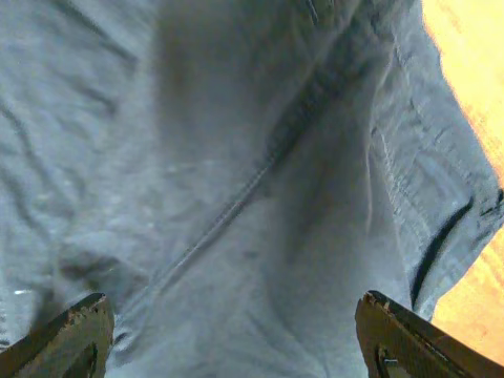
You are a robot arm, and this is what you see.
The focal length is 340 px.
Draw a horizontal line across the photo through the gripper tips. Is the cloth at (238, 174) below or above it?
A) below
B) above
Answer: B) above
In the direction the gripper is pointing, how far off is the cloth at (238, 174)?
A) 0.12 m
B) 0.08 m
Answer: A) 0.12 m
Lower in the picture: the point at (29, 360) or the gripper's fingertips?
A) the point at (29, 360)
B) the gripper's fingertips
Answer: A) the point at (29, 360)
